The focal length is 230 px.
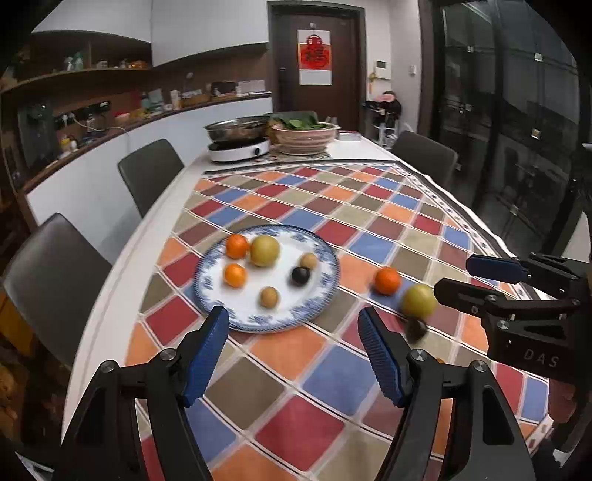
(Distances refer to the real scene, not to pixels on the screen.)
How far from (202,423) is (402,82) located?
8.319 feet

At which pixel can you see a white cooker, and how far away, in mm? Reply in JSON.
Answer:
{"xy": [239, 148], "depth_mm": 726}

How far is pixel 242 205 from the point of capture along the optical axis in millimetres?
515

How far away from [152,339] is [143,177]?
2.415ft

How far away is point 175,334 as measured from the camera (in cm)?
26.0

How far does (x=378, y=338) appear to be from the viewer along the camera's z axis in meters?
0.090

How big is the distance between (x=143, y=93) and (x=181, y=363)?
2.530 metres

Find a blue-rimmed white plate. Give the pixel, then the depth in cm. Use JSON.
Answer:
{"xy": [207, 266], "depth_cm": 34.2}

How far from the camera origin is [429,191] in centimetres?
56.7

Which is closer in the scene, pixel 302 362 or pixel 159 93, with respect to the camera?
pixel 302 362

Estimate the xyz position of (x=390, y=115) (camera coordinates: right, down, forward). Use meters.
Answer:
(0.922, -1.288, 1.730)

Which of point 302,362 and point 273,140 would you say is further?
point 273,140

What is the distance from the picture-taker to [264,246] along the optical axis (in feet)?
1.077

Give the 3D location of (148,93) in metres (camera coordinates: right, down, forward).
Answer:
(-1.424, -1.557, 1.476)

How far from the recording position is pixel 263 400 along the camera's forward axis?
20.0 centimetres

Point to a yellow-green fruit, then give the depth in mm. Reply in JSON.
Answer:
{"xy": [419, 300], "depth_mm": 243}

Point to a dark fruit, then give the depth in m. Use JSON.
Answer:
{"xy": [417, 329], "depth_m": 0.232}

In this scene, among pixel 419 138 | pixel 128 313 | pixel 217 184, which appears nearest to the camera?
pixel 128 313

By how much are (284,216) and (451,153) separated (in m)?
0.662

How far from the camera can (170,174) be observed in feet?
2.796

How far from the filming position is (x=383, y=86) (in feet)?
5.773
